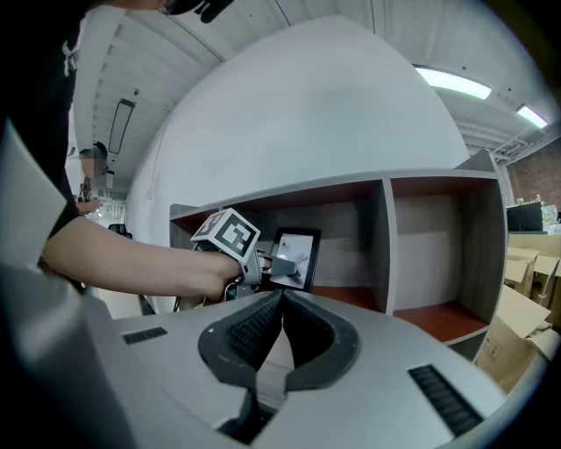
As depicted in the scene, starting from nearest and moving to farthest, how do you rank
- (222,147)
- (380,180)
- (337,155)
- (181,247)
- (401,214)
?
(380,180)
(401,214)
(337,155)
(181,247)
(222,147)

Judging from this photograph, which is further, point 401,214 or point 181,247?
point 181,247

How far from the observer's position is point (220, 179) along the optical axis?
485 millimetres

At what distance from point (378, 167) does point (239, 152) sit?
1.484ft

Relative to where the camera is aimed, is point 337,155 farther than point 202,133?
No

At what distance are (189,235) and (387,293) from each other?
62.1 centimetres

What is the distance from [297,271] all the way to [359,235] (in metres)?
0.163

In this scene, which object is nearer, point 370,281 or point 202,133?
point 370,281

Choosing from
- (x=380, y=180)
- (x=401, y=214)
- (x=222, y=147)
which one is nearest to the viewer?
(x=380, y=180)

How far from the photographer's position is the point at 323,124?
320mm

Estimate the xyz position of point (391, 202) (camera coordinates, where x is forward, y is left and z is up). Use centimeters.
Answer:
(14.8, -14.8, 3.0)

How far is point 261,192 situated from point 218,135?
1.729 ft

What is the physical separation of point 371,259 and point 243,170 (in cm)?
46.1

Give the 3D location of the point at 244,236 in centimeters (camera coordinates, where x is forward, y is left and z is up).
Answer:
(19.7, 5.6, -1.8)

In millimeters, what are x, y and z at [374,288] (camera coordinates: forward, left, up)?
(214, -183, -127)

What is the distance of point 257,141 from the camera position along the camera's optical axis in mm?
417

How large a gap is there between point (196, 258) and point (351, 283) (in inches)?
12.33

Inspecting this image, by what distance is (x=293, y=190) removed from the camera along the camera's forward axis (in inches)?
8.44

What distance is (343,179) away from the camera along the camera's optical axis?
180 mm

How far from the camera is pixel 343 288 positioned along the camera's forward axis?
0.271m

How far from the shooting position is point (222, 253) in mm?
181

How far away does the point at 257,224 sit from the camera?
1.280 ft

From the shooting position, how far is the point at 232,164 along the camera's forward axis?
46.0 centimetres
